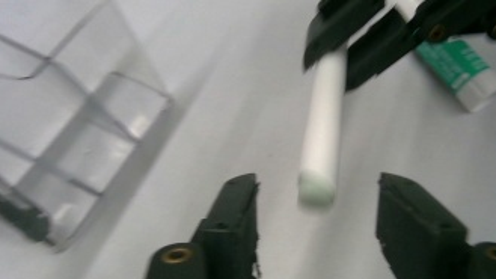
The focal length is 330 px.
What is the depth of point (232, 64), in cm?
24.1
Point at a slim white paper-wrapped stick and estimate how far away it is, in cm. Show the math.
Location: (320, 156)
Edge pixels: (308, 124), (340, 127)
Size in pixels = sqrt((340 - 308)**2 + (127 - 124)**2) = 32 px
Physical size ~ 1.1 cm
Depth = focal length * physical size / size in pixels = 330 * 1.1 / 32 = 11.3 cm
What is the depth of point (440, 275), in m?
0.071
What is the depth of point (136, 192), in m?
0.210
